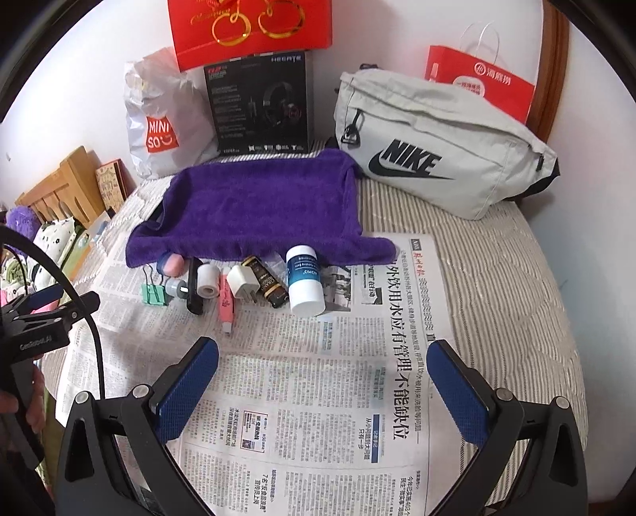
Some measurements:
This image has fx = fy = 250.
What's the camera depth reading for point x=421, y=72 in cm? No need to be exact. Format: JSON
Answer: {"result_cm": 38}
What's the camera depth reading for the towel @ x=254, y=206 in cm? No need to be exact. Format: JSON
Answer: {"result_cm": 37}
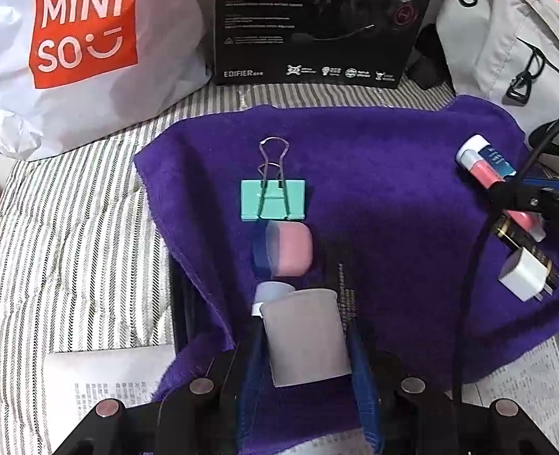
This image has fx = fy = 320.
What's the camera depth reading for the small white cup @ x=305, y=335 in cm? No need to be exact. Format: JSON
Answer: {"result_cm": 10}
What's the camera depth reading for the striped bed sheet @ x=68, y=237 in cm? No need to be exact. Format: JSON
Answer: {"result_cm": 20}
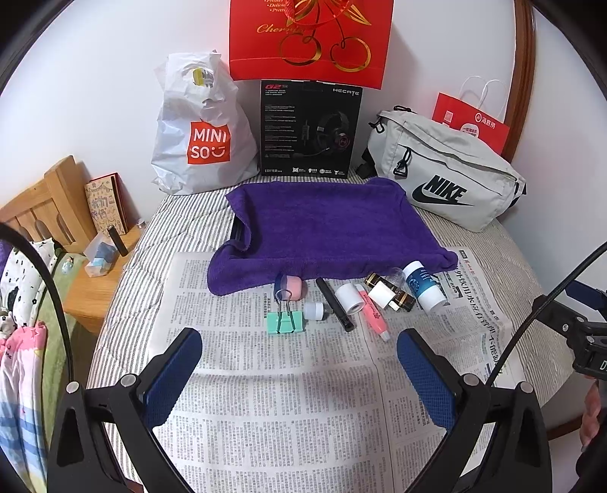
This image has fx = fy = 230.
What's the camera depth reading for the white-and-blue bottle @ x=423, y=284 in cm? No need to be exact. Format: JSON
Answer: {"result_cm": 29}
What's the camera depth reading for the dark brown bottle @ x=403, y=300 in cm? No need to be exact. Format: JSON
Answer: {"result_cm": 30}
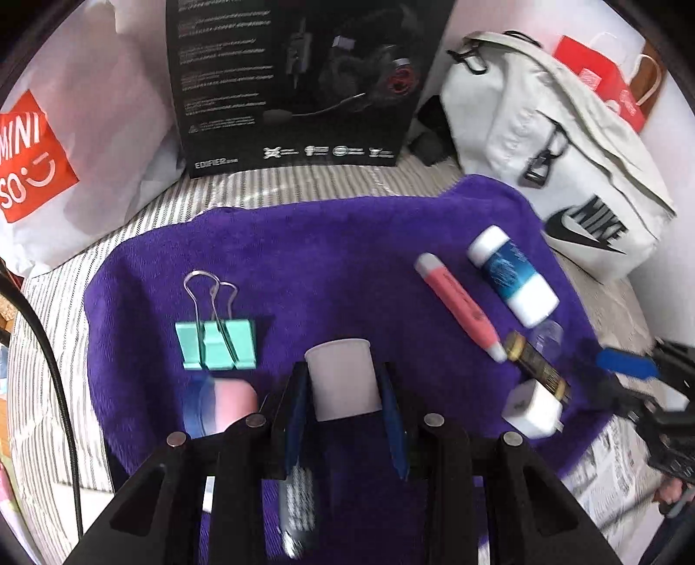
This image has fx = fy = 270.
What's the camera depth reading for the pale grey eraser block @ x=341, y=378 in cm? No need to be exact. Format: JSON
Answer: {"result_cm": 10}
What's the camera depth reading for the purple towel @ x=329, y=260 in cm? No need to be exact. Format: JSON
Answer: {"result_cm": 17}
